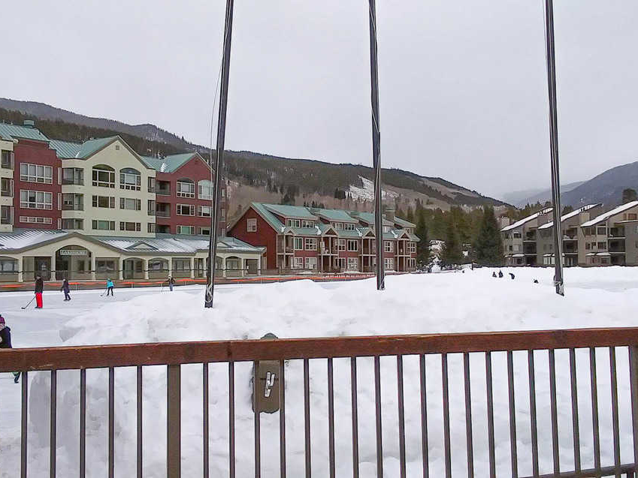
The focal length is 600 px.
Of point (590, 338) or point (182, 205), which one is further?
point (182, 205)

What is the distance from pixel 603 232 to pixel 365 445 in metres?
78.2

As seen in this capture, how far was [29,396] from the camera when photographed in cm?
673

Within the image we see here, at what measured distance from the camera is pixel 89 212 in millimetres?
54580

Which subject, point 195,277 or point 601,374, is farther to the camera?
point 195,277

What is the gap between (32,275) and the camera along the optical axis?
43.1 metres

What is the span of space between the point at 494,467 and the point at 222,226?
63310mm

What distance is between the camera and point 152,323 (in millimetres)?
6800

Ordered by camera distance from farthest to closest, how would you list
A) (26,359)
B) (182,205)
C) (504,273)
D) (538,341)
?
1. (182,205)
2. (504,273)
3. (538,341)
4. (26,359)

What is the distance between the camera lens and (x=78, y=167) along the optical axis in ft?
179

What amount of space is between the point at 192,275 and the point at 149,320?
157 ft

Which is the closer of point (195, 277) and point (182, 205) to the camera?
point (195, 277)

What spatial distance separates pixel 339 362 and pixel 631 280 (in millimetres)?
39598

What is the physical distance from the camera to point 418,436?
217 inches

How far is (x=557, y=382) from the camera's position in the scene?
627cm

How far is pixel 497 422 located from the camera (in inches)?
224

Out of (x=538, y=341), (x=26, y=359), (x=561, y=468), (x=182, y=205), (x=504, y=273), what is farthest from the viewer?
(x=182, y=205)

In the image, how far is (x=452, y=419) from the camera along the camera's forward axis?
5.68m

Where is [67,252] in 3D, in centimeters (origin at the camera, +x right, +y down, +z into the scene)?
(-1947, 105, 4576)

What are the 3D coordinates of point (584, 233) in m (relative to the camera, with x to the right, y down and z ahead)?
(33.91, -0.67, 76.85)

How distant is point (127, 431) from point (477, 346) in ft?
12.8

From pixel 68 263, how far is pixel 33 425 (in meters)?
43.9

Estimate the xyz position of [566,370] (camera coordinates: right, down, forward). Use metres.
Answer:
(2.67, 1.42, 6.47)
